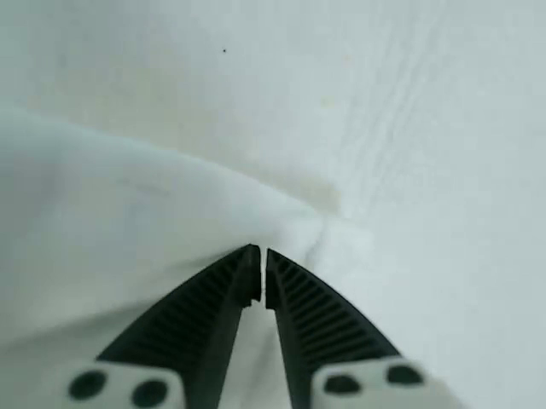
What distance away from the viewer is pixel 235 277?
0.376ft

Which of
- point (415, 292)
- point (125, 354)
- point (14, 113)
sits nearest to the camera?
point (125, 354)

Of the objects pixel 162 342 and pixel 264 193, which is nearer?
pixel 162 342

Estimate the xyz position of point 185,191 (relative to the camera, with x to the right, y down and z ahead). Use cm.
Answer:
(-3.7, -0.5, 14.6)

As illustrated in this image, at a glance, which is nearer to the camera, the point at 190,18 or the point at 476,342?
the point at 190,18

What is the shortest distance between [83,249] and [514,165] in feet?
0.57

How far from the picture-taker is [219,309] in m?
0.10

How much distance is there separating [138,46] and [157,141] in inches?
1.32

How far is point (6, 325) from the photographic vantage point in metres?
0.15

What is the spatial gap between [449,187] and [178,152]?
10.9cm

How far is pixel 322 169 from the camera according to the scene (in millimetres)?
151

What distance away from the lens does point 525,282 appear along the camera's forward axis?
0.549 feet

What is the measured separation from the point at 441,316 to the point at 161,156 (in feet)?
0.44

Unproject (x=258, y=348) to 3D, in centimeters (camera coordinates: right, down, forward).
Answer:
(-1.0, 6.0, 16.0)

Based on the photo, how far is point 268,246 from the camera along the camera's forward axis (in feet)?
0.50

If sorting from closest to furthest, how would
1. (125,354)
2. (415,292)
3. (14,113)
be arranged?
(125,354)
(14,113)
(415,292)

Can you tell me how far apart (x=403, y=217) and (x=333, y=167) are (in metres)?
0.04

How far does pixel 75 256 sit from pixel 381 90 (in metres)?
0.13

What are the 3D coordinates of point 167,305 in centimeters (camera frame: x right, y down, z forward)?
(-3.0, 2.6, 10.0)

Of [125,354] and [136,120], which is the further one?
[136,120]

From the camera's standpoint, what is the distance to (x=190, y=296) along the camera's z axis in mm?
105

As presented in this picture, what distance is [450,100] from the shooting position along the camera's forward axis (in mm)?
152

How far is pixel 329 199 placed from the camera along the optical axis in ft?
0.50
